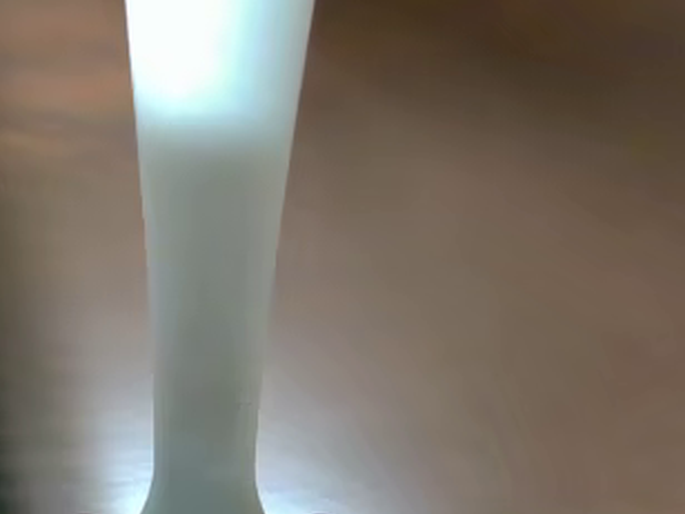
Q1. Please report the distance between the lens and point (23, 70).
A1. Around 25.0 centimeters

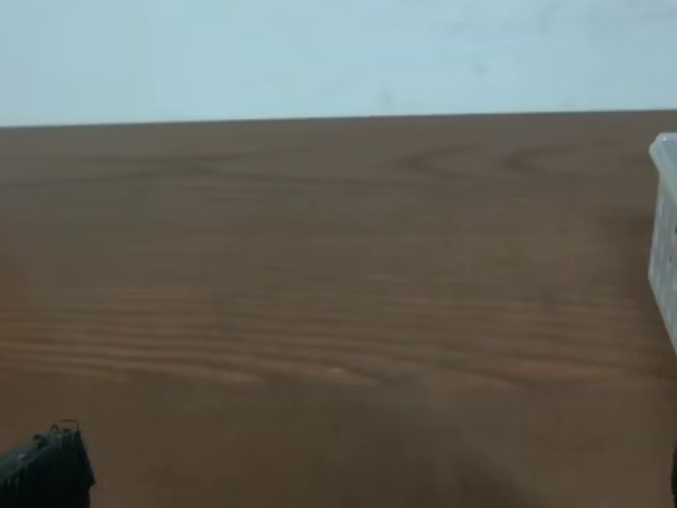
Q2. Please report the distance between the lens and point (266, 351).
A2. Around 35.7 centimeters

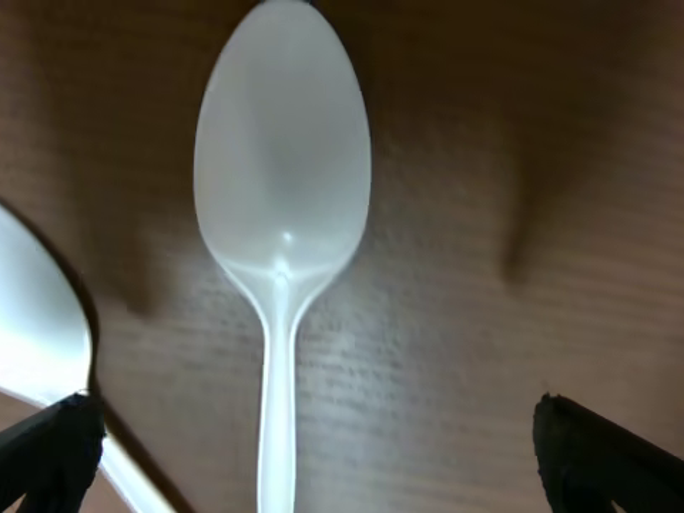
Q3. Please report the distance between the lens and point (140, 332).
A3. Around 11.6 centimeters

